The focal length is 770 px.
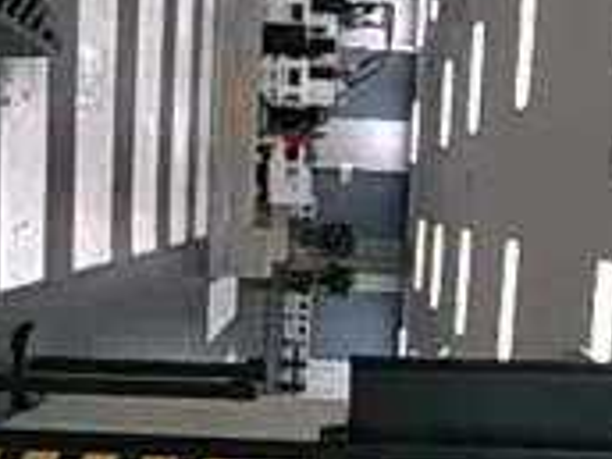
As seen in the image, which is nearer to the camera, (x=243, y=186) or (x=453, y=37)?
(x=243, y=186)

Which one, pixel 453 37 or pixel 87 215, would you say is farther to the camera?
pixel 453 37

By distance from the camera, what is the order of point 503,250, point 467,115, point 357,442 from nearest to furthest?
point 357,442, point 503,250, point 467,115

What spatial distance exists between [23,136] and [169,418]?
1136mm

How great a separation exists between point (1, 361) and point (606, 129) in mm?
3666

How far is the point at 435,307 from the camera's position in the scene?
9.509m

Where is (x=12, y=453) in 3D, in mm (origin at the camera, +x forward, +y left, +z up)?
(2458, 936, -720)

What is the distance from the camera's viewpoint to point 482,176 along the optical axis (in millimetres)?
8227

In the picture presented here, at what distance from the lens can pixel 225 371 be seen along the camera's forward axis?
2.530 meters

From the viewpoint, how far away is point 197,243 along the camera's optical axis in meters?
6.317

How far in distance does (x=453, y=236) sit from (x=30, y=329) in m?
6.695

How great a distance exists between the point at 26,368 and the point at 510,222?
5.088 meters

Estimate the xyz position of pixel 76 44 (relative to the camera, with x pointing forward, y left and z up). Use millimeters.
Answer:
(3288, 949, 766)

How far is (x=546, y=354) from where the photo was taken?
540.4 cm

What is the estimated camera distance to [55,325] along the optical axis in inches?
125.41

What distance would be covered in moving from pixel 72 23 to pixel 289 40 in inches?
264.73

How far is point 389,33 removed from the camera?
11.335 m

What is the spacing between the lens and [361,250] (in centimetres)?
1171.0

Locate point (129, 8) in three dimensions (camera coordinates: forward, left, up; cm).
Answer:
(406.4, 89.9, 113.0)

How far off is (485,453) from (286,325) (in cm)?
962.9

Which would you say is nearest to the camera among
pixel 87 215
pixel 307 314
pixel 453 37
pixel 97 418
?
pixel 97 418

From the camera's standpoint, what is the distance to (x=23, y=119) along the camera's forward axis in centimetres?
279.4

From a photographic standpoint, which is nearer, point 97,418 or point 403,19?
point 97,418
